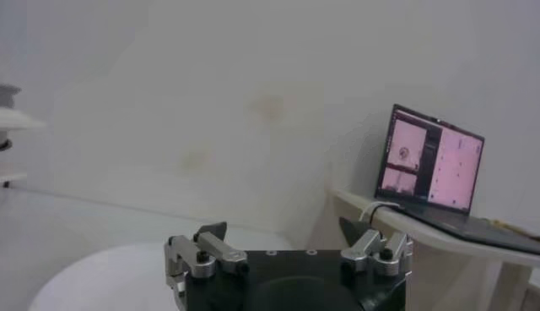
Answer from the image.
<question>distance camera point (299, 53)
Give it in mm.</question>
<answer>738 mm</answer>
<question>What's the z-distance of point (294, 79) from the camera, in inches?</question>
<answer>29.2 in</answer>
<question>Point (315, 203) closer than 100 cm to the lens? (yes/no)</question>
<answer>Yes</answer>
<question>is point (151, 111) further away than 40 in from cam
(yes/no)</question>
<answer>No</answer>
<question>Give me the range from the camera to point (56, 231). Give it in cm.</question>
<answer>46.0 cm</answer>
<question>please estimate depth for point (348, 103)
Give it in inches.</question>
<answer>31.0 in</answer>
